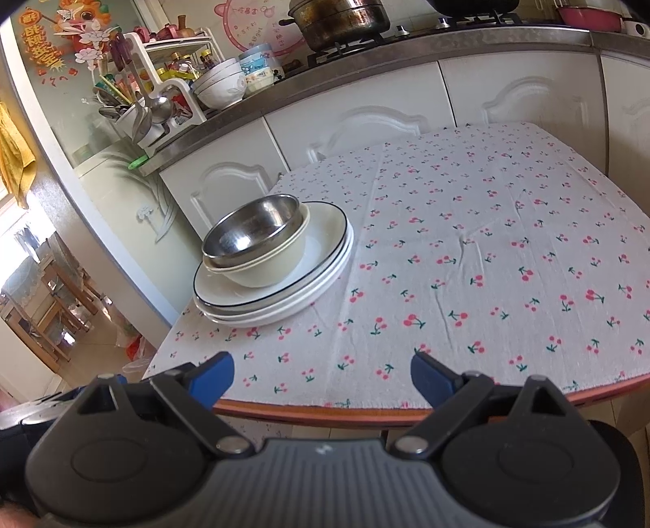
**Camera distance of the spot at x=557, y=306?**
15.8 cm

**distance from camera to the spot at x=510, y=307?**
17.7 cm

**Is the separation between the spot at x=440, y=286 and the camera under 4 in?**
no

